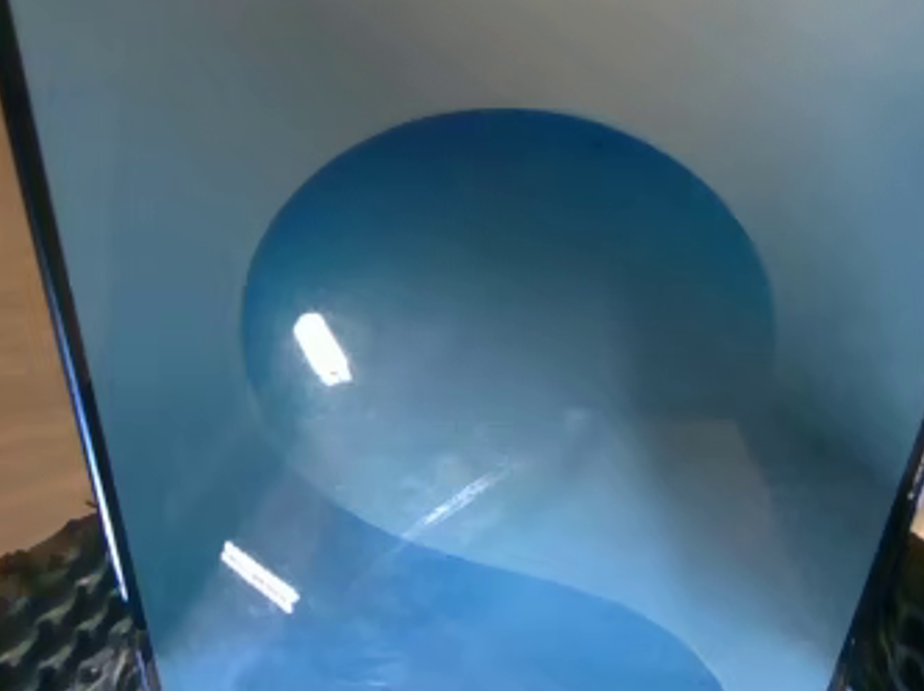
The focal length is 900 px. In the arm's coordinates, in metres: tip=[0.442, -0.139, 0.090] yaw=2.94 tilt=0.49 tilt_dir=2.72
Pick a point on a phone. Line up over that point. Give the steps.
Phone: pixel (534, 56)
Going straight down, the gripper lands at: (505, 573)
Gap right in the picture ≈ 0.002 m
Gap up in the picture ≈ 0.056 m
Picture right, in the arm's axes = (cos(yaw), sin(yaw)) = (cos(2.94), sin(2.94)) = (-0.980, 0.200)
Picture up, in the arm's axes = (-sin(yaw), cos(yaw)) = (-0.200, -0.980)
Move = gap right × picture right + gap up × picture up = 0.002 × (-0.980, 0.200) + 0.056 × (-0.200, -0.980) = (-0.013, -0.054) m
Goal = tip + move = (0.442, -0.139) + (-0.013, -0.054) = (0.429, -0.193) m
Length of the move = √((-0.013)² + (-0.054)²) = 0.056 m
Lined up already (within 0.02 m)? 0.056 ≥ 0.02, so no
